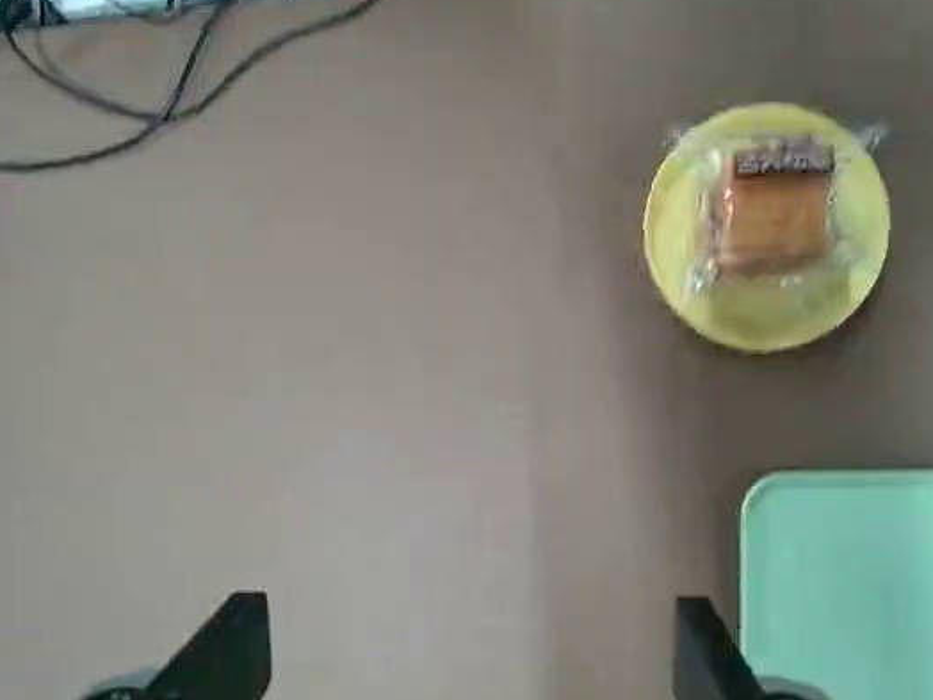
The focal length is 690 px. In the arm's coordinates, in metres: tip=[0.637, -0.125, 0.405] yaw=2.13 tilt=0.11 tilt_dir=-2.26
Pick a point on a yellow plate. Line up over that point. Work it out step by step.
Yellow plate: pixel (741, 314)
Going straight down, the gripper lands at: (528, 432)
Error right in the picture ~ 0.168 m
Error up in the picture ~ 0.094 m
Picture right, in the arm's axes = (cos(yaw), sin(yaw)) = (cos(2.13), sin(2.13)) = (-0.531, 0.848)
Picture up, in the arm's axes = (-sin(yaw), cos(yaw)) = (-0.848, -0.531)
Move = error right * picture right + error up * picture up = 0.168 * (-0.531, 0.848) + 0.094 * (-0.848, -0.531) = (-0.169, 0.093) m
Target = tip + move = (0.637, -0.125) + (-0.169, 0.093) = (0.468, -0.032) m
Distance to move = sqrt((-0.169)**2 + 0.093**2) = 0.193 m
Lined up to begin with (within 0.02 m)? 0.193 >= 0.02, so no
